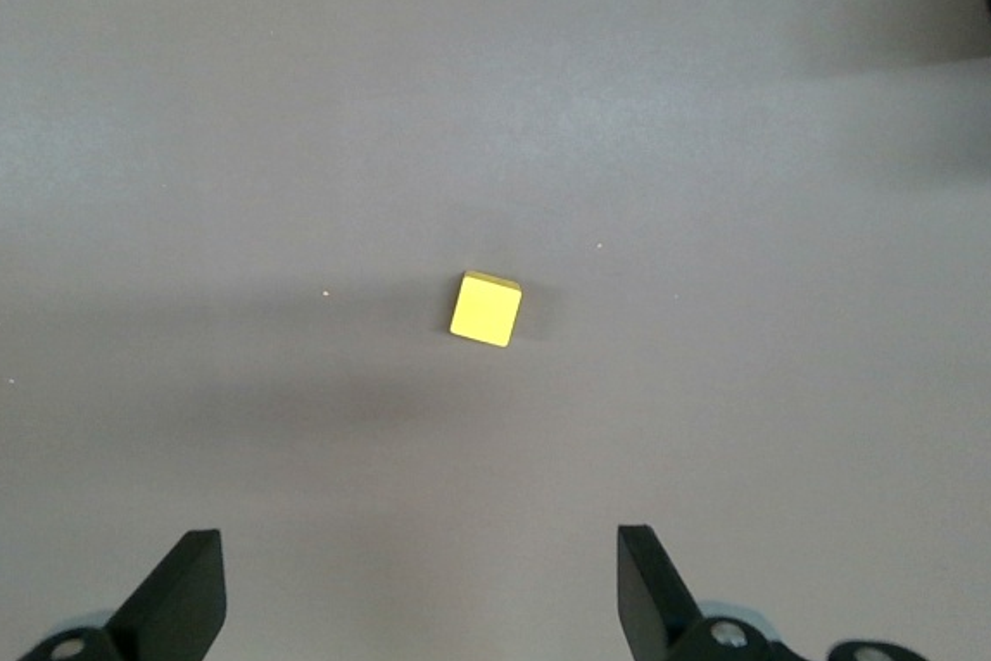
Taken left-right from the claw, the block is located 32 mm right.
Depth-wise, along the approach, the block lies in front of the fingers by 398 mm.
